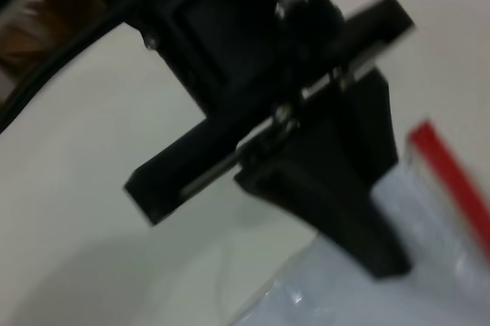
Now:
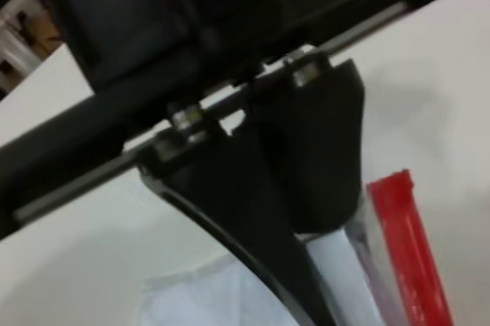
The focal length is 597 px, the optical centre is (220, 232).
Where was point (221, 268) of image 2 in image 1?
[226, 290]
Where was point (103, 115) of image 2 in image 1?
moved
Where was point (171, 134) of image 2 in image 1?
moved
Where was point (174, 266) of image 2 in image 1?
[184, 288]
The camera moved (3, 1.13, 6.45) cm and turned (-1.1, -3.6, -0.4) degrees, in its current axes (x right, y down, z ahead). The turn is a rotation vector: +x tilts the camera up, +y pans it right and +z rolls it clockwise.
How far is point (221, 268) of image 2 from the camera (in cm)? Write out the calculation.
Same point in image 1: (226, 290)
Lens distortion: small
With the camera's turn undone = (226, 290) rotated by (1.1, 3.6, 0.4) degrees = (263, 279)
Parallax in x = 263 - 221 = 42 px
Pixels from centre = 263 - 220 = 43 px
Depth = (focal length * move right - pixels from centre * move ahead) / parallax = (597 * 3 - 43 * 6.45) / 42 = (1791 - 277.35) / 42 = 1513.65 / 42 = 36.0 cm
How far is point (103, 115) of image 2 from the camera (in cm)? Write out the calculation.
Same point in image 1: it moved, so can't triangulate
Estimated depth ≈ 13.4 cm
